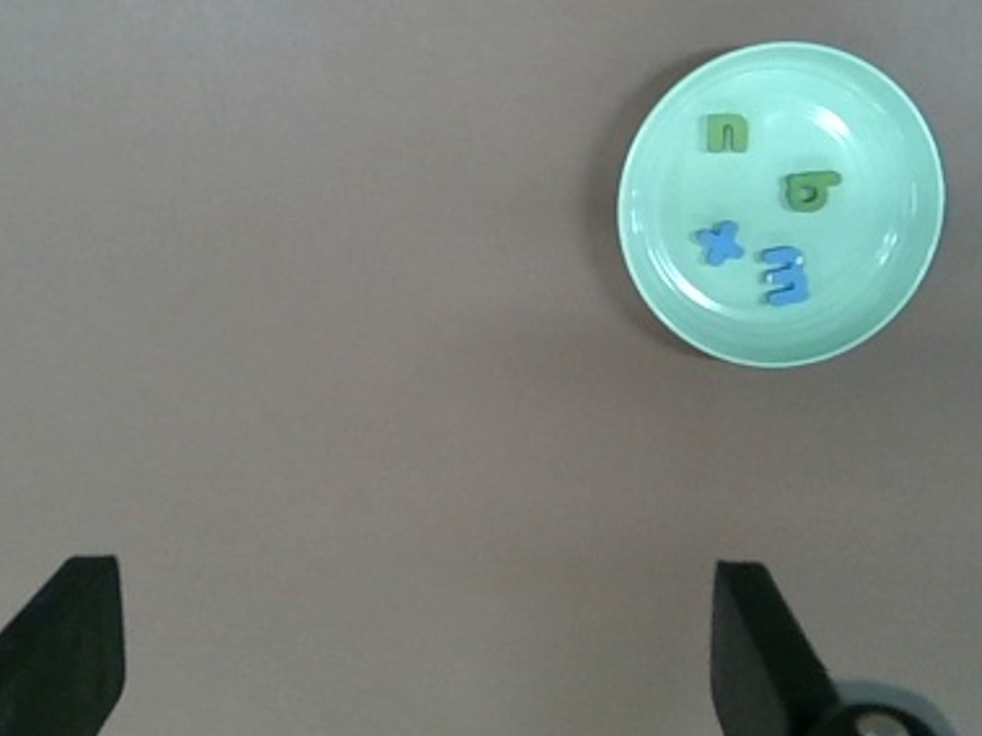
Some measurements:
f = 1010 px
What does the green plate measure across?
approximately 19.9 cm

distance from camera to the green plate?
approximately 63.5 cm

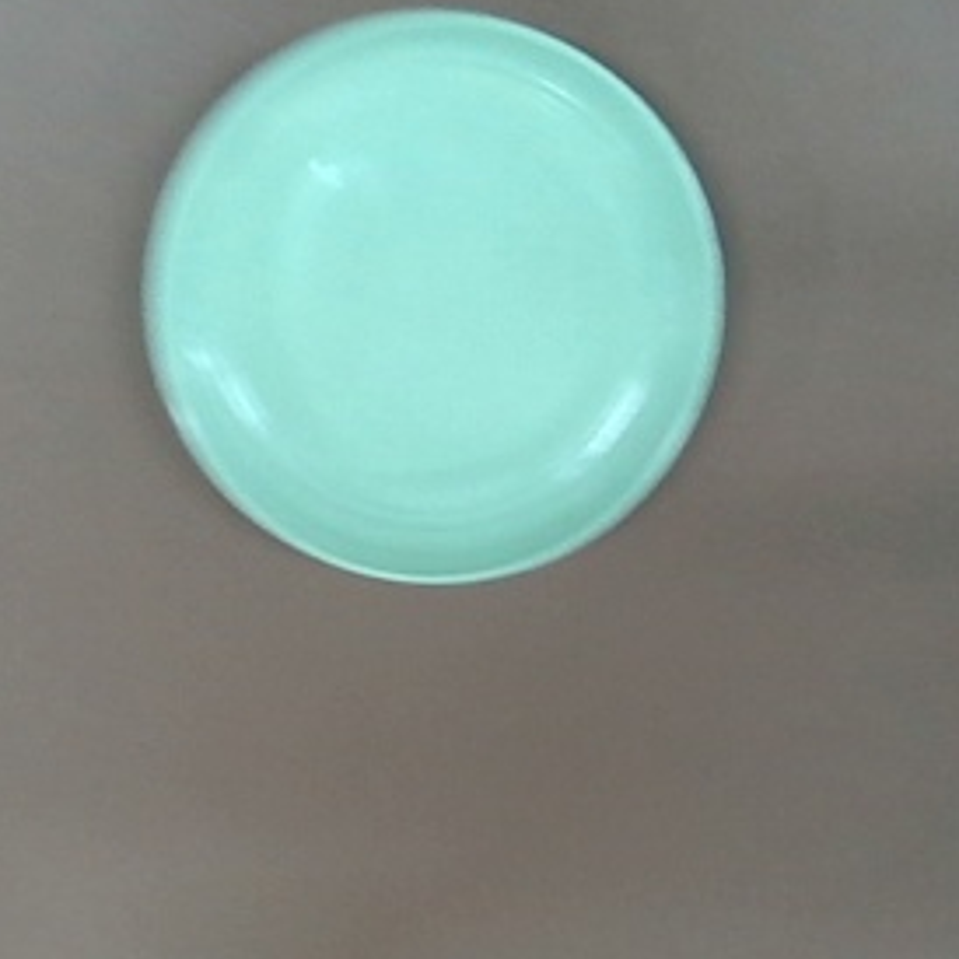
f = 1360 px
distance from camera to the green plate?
approximately 49.7 cm

